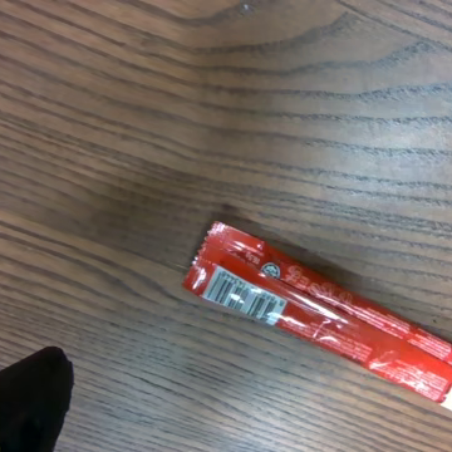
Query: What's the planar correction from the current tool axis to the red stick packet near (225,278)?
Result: Move the gripper 2.2 centimeters left and 2.1 centimeters down.
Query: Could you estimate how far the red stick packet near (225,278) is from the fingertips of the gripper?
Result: 7.8 centimeters in a straight line.
